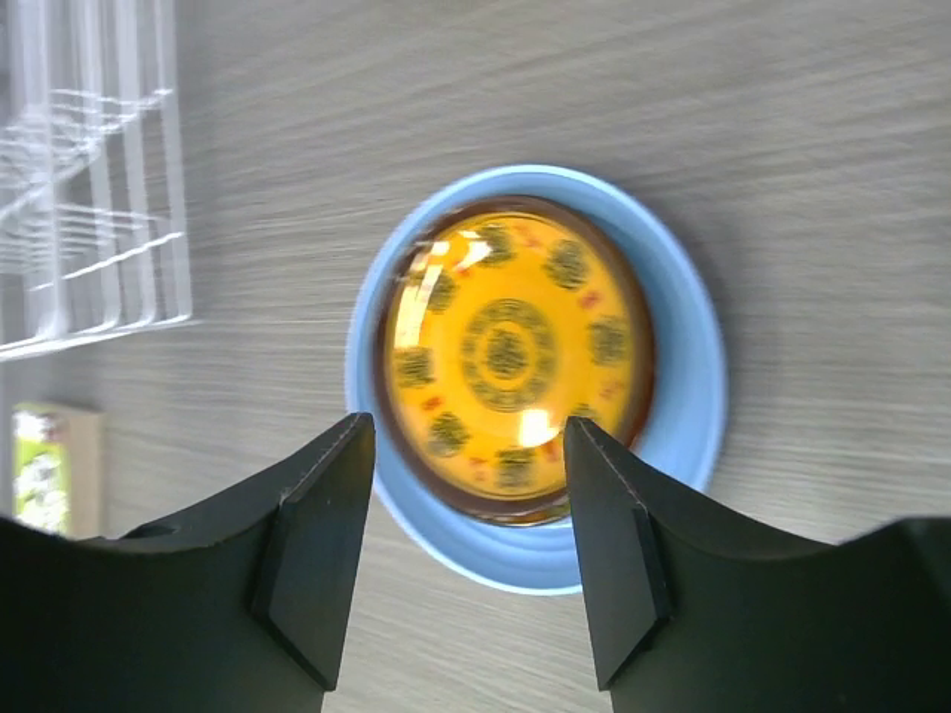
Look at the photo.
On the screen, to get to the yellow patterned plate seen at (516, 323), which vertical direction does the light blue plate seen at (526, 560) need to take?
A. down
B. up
B.

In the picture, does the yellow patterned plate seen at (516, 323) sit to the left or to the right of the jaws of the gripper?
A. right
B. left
A.

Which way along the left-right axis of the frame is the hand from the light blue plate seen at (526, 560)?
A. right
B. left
B.

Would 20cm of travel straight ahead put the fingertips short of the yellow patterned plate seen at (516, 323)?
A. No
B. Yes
A.

